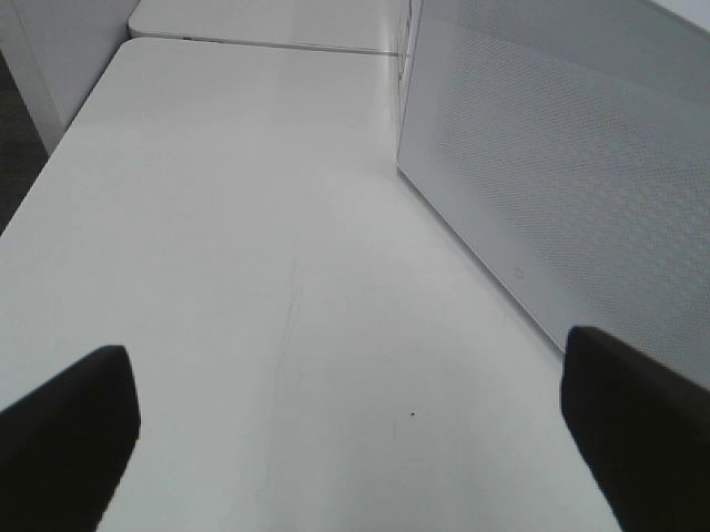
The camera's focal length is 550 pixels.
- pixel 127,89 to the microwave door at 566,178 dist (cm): 50.6
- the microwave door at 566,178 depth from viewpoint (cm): 35.8
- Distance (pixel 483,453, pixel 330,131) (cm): 36.7
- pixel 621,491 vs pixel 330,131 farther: pixel 330,131
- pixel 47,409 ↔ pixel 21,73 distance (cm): 56.0
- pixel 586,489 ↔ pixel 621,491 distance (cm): 29.2
